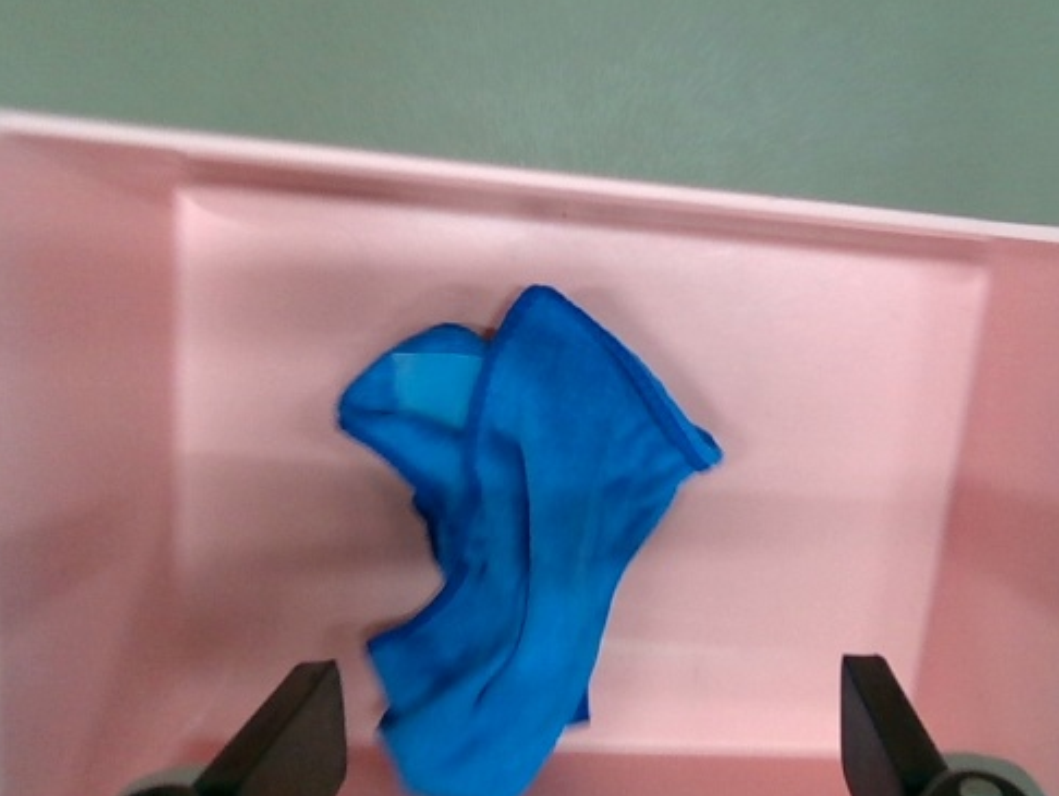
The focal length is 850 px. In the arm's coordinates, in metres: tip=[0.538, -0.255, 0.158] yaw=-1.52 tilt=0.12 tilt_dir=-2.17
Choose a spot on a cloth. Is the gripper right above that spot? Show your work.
Cloth: pixel (524, 537)
Spot straight below the gripper: (576, 468)
Offset right in the picture ≈ -0.018 m
Offset up in the picture ≈ -0.023 m
Picture right, in the arm's axes = (cos(yaw), sin(yaw)) = (cos(-1.52), sin(-1.52)) = (0.051, -0.999)
Picture up, in the arm's axes = (-sin(yaw), cos(yaw)) = (0.999, 0.051)
Move = offset right · picture right + offset up · picture up = -0.018 · (0.051, -0.999) + (-0.023) · (0.999, 0.051) = (-0.024, 0.017) m
Goal = tip + move = (0.538, -0.255) + (-0.024, 0.017) = (0.514, -0.238) m
Distance to move = √((-0.024)² + 0.017²) = 0.029 m
Lined up (within 0.02 m)? 0.029 ≥ 0.02, so no
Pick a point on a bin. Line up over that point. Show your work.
Bin: pixel (1036, 452)
Spot straight below the gripper: (576, 468)
Offset right in the picture ≈ 0.158 m
Offset up in the picture ≈ 0.004 m
Picture right, in the arm's axes = (cos(yaw), sin(yaw)) = (cos(-1.52), sin(-1.52)) = (0.051, -0.999)
Picture up, in the arm's axes = (-sin(yaw), cos(yaw)) = (0.999, 0.051)
Move = offset right · picture right + offset up · picture up = 0.158 · (0.051, -0.999) + 0.004 · (0.999, 0.051) = (0.012, -0.158) m
Goal = tip + move = (0.538, -0.255) + (0.012, -0.158) = (0.550, -0.413) m
Distance to move = √(0.012² + (-0.158)²) = 0.158 m
Lined up before moving (within 0.02 m)? 0.158 ≥ 0.02, so no
